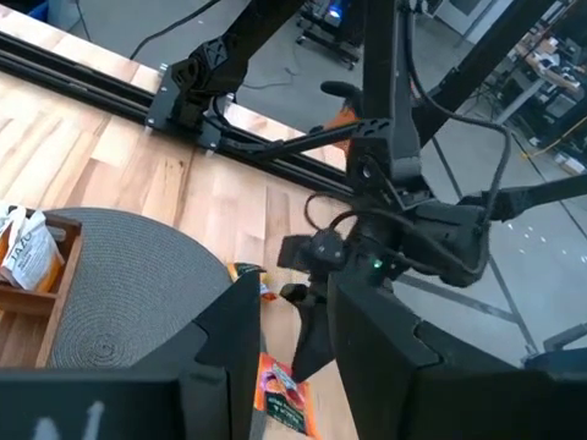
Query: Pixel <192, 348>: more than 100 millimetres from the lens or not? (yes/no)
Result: no
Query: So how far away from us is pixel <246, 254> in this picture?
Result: approx. 570 millimetres
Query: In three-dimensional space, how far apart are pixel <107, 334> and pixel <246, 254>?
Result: approx. 225 millimetres
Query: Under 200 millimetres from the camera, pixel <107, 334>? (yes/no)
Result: no
